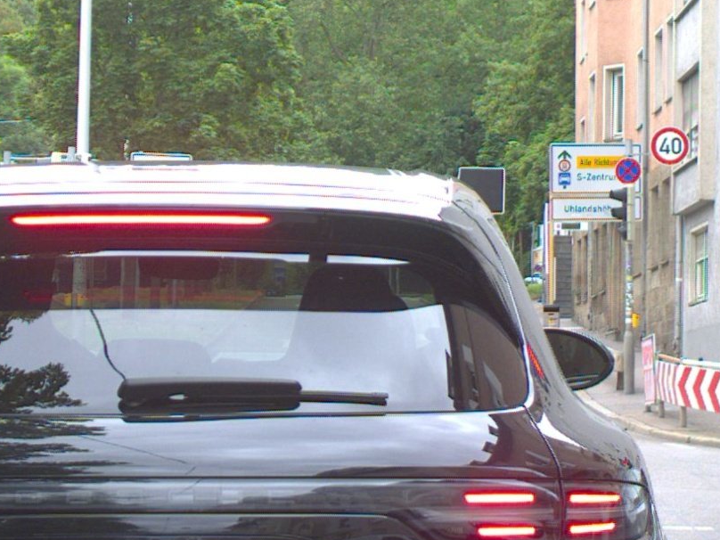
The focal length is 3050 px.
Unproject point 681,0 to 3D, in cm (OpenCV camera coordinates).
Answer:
(628, -525, 5994)

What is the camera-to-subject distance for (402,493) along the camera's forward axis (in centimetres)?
493

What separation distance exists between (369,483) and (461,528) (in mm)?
164

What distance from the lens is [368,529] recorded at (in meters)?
4.95

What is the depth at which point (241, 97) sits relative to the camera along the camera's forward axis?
61.2 metres

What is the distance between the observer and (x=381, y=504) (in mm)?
4950

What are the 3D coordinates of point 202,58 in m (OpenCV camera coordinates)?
(-3.15, -4.21, 61.15)

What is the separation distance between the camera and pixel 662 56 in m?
63.0

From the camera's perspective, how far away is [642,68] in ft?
213

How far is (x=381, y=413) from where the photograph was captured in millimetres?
4945

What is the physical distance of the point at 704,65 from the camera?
54037 mm

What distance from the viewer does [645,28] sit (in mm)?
64676

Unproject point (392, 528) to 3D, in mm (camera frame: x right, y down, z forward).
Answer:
(53, 413, 4905)
